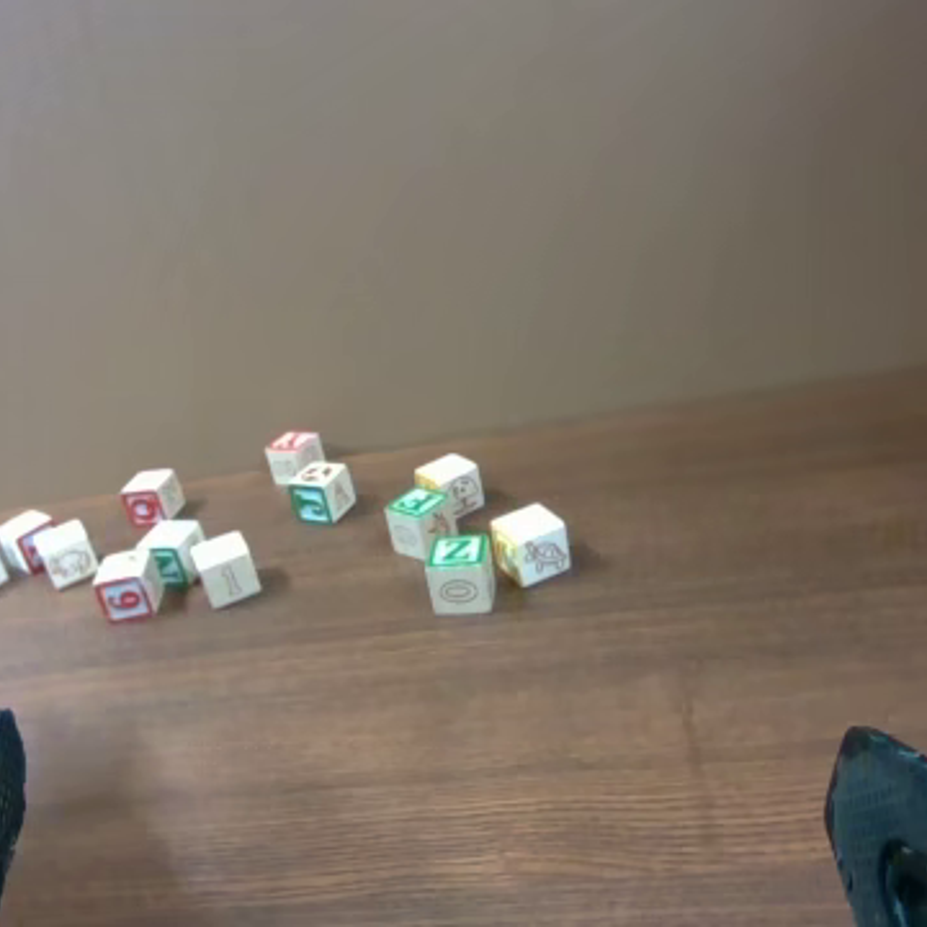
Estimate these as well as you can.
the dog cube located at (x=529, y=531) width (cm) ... 3.8
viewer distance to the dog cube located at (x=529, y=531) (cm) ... 43.9
